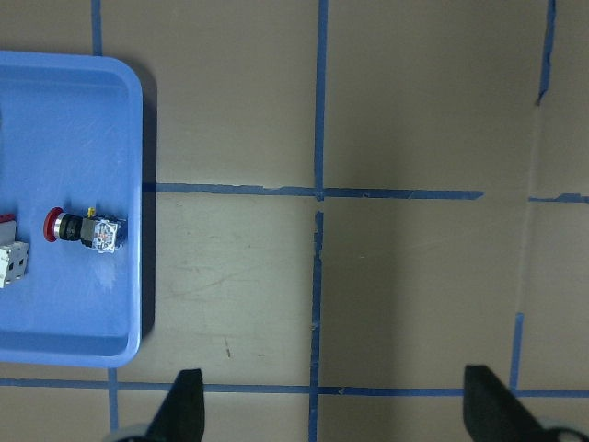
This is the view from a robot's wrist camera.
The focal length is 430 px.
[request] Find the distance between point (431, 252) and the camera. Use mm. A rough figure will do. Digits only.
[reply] 490
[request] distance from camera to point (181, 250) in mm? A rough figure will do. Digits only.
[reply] 486
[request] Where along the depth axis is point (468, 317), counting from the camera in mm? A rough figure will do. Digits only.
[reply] 503
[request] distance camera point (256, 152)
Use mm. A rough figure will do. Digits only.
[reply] 470
